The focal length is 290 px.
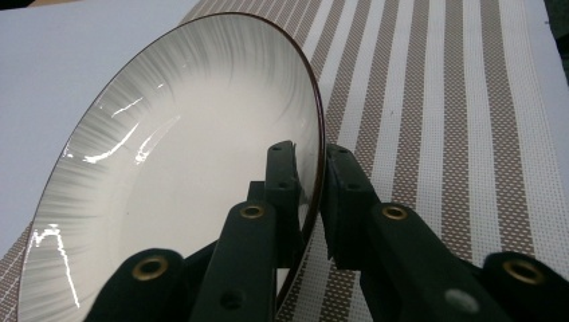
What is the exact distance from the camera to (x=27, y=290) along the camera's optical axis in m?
0.13

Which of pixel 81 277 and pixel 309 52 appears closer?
pixel 81 277

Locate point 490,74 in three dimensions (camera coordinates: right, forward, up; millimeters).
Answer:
(123, 172, 51)

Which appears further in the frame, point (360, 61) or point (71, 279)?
point (360, 61)

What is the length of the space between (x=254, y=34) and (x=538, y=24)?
0.615ft

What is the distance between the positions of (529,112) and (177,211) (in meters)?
0.20

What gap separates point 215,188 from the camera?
6.10 inches

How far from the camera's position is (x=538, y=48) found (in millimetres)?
175

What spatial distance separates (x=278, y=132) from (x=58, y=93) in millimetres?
284

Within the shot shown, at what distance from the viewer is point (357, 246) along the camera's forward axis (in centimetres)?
7.5

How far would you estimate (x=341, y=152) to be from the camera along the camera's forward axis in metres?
0.10

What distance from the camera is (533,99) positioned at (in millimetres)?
157

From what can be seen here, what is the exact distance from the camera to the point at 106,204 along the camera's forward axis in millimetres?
177

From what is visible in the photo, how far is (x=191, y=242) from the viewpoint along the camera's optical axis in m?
0.15

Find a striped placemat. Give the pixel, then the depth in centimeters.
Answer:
(435, 101), 17.0 centimeters

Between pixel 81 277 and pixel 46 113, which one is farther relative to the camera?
pixel 46 113

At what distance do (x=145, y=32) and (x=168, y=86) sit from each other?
199 millimetres

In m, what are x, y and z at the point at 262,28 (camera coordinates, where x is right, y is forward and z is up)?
(-0.010, 0.129, 0.058)
